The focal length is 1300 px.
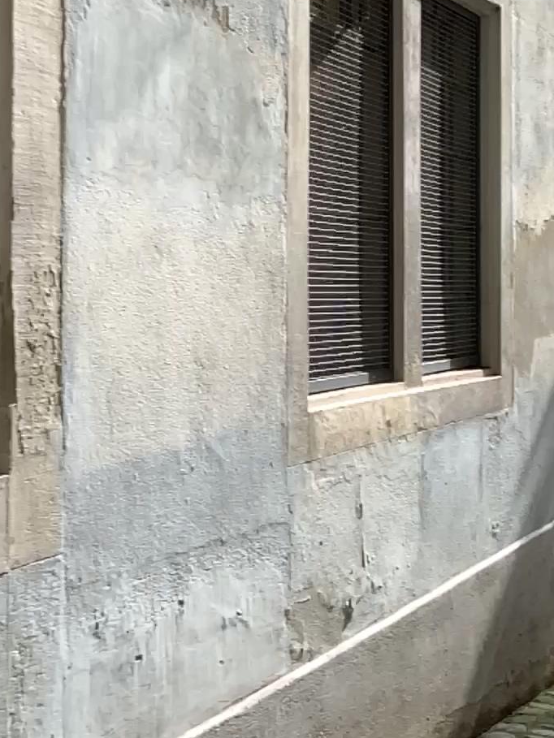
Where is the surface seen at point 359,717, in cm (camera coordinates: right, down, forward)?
(21, 91, 356)

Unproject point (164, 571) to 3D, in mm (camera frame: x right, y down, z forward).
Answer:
(-228, 404, 2658)

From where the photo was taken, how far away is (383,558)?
3.75 metres

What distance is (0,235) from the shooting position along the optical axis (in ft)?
7.04

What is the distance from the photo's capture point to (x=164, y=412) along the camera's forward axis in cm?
263

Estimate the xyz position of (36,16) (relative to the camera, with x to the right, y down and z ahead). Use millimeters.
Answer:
(-411, -604, 2169)

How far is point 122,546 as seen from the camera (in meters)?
2.51

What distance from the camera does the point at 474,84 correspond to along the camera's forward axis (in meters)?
4.58

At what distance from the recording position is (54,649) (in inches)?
91.6

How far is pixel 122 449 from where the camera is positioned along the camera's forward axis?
2.49 metres

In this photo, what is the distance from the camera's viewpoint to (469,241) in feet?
15.1

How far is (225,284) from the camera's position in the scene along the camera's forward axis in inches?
112
